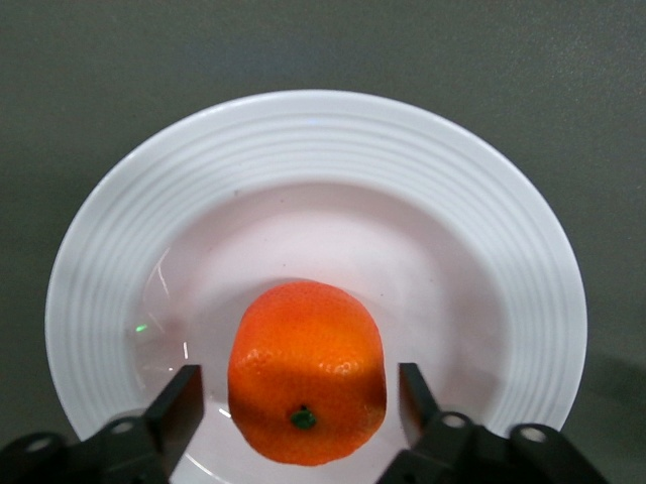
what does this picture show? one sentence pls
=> An orange citrus fruit on a white plate, with a black two-fingered gripper around it.
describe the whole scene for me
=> A shiny white plate with a ridged rim sits on a plain dark grey surface, with a single orange citrus fruit on it. Two black gripper fingers reach in from the bottom edge, one on either side of the fruit.
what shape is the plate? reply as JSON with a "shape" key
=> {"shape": "round"}
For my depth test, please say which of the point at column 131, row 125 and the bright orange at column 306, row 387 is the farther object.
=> The point at column 131, row 125, by depth.
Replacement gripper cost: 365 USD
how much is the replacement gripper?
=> 365 USD
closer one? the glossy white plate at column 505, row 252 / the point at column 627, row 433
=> It's the glossy white plate at column 505, row 252.
